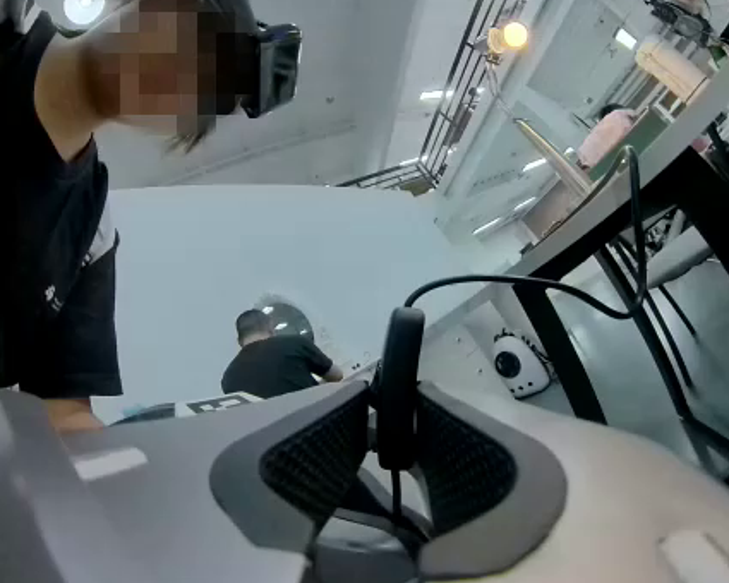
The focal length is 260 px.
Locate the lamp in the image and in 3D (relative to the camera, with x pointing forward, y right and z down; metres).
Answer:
(508, 38), at (0.321, 0.273, -0.496)

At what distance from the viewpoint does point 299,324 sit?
6.477ft

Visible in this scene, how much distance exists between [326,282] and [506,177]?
15.789ft

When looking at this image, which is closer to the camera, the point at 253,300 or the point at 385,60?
the point at 253,300

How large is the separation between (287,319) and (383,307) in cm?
75.0

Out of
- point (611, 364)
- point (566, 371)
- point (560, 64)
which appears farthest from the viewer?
point (560, 64)

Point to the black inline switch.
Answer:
(403, 383)

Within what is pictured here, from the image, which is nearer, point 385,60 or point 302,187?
point 302,187

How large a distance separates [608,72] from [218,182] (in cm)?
822.5

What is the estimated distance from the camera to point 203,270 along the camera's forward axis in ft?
6.572

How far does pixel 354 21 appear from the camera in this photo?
3.169 m

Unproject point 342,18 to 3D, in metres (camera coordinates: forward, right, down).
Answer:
(3.080, -0.555, -4.642)

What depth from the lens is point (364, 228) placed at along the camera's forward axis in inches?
92.11

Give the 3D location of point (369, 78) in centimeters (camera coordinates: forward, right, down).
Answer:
(433.7, -0.9, -437.9)

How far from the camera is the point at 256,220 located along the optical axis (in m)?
2.233

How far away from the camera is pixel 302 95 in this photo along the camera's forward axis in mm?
4428

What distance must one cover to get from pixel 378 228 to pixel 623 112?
2099 mm

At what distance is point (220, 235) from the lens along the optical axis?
2.135 m

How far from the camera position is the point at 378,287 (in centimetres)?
216.1
